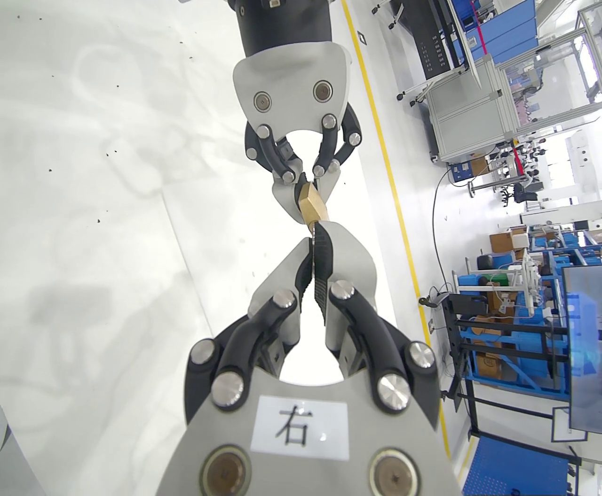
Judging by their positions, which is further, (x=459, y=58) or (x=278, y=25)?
(x=459, y=58)

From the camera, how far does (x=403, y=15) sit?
259.5cm

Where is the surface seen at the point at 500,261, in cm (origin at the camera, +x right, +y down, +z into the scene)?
(317.6, 39.4, 350.0)

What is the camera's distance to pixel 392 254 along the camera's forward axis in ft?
6.336

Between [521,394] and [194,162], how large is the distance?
347.1cm

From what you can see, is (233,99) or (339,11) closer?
(233,99)

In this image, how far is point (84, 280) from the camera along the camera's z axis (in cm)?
20.9

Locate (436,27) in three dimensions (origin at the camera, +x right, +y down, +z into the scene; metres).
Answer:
(1.296, -2.089, 2.035)

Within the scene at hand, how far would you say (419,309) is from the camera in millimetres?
2112

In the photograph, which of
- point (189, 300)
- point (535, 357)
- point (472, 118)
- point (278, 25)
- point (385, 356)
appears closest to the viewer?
point (385, 356)

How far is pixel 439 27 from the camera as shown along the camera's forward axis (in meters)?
2.063

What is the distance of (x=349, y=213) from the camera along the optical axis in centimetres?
46.6

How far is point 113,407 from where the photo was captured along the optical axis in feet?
0.680

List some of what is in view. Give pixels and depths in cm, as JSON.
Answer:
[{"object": "small brass lock", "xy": [311, 204], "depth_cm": 16.6}]

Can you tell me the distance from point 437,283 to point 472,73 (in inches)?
84.37

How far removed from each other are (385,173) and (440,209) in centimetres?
123.2

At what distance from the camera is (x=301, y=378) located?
1.131 feet

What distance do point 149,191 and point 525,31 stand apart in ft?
25.646
